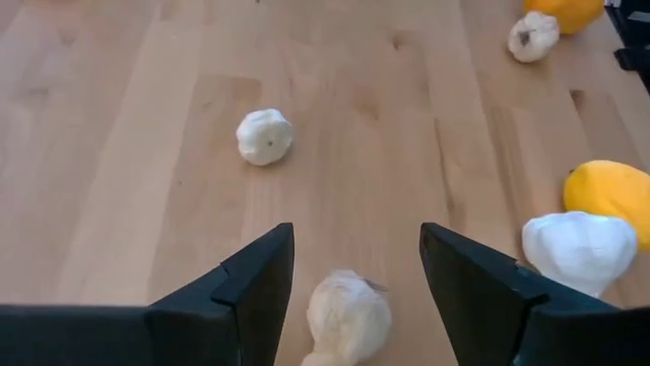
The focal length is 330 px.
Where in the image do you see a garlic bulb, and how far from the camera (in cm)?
(348,317), 15.2 cm

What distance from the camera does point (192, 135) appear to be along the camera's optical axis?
22.5 centimetres

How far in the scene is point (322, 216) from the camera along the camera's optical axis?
0.703 ft

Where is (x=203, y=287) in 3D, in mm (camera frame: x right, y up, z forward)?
(-24, -20, 64)

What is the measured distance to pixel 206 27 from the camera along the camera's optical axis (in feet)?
0.883

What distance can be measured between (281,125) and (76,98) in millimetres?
147

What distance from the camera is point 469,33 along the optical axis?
1.045ft

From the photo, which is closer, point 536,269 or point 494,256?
point 494,256

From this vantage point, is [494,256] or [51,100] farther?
[51,100]

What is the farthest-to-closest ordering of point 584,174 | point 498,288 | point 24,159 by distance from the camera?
point 584,174 > point 24,159 > point 498,288

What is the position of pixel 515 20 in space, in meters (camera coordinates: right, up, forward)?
(0.195, 0.172, 0.339)

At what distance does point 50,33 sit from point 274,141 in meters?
0.197

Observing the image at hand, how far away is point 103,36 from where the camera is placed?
25.0cm

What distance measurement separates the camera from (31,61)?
231 millimetres

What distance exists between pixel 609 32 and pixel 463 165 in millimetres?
276

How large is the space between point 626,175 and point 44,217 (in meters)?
0.362

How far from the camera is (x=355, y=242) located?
8.27 inches

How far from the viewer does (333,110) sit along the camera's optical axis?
9.97 inches
